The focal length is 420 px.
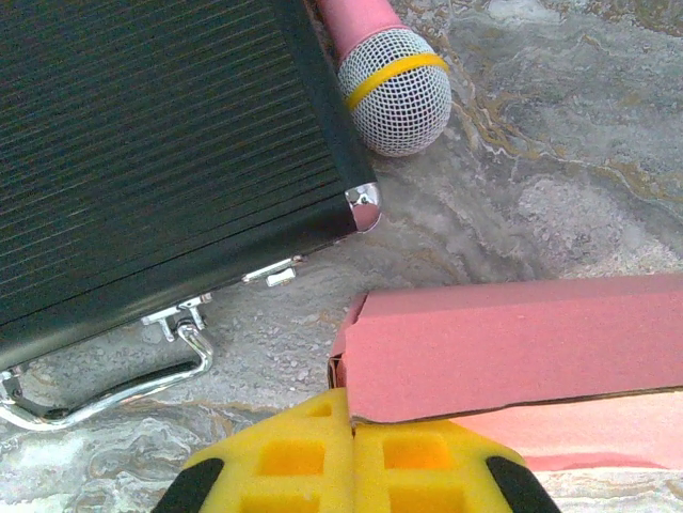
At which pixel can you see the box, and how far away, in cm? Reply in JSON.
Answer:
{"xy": [513, 341], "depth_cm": 7.8}

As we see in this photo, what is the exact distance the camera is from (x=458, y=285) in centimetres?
22.3

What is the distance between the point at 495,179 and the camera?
8.82 inches

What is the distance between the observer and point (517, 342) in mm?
78

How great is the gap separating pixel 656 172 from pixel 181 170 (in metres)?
0.24

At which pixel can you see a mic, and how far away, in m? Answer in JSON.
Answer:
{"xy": [398, 91], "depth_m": 0.175}

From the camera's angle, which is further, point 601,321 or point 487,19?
point 487,19

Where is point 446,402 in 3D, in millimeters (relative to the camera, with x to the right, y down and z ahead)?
(17, 25, 72)

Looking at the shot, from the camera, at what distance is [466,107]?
0.23m

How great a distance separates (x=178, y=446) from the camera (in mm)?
221

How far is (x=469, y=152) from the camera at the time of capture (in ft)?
0.74

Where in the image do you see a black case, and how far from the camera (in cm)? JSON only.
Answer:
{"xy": [149, 138], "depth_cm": 15.8}

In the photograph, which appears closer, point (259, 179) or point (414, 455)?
point (414, 455)

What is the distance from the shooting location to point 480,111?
0.738 ft

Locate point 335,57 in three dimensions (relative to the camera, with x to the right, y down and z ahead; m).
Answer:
(-0.005, -0.097, 0.203)

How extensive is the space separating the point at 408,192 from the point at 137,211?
13.1 centimetres

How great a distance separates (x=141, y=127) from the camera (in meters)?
0.16

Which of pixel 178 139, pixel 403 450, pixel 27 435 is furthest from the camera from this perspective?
pixel 27 435

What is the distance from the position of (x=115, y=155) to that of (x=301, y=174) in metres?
0.07

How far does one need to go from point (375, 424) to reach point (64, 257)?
14.4 centimetres
